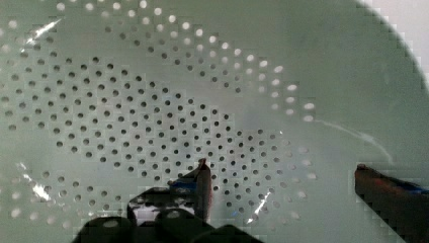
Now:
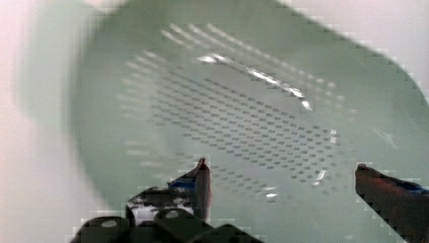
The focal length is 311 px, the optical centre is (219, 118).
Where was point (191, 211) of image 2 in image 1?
on the gripper
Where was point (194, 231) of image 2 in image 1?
on the gripper
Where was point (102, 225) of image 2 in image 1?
on the gripper
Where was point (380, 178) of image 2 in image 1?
on the gripper
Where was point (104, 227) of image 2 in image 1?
on the gripper
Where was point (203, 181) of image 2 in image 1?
on the gripper
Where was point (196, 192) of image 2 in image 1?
on the gripper
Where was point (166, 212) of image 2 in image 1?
on the gripper
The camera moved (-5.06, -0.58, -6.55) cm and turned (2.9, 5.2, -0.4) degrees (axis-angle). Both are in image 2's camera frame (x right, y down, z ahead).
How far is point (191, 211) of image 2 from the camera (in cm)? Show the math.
Match in image 1: it moves with the camera, so can't triangulate
Depth ≈ 10.9 cm
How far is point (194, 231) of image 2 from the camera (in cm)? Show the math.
Match in image 1: it moves with the camera, so can't triangulate
Depth ≈ 9.4 cm
